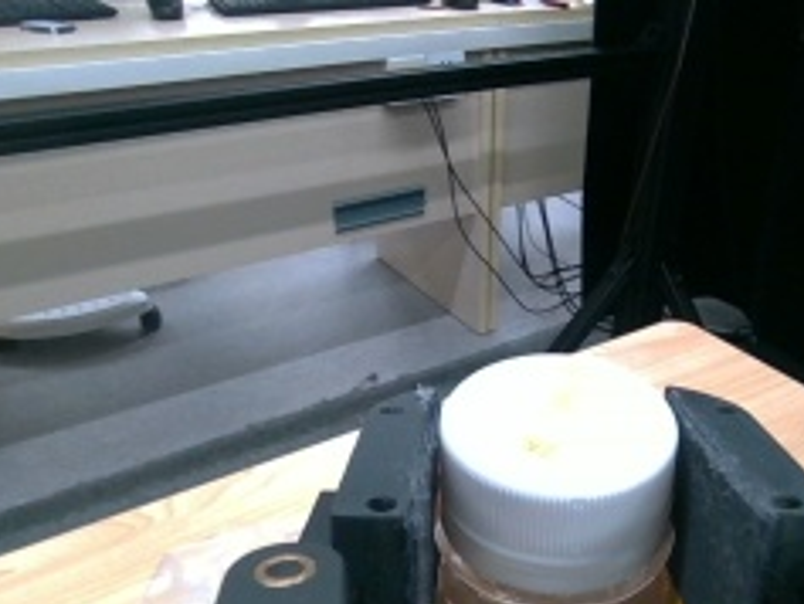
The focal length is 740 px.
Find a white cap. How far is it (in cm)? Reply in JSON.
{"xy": [558, 425], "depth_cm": 9.3}
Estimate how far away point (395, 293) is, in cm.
208.3
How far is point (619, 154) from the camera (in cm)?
146.4
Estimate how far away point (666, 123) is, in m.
1.392
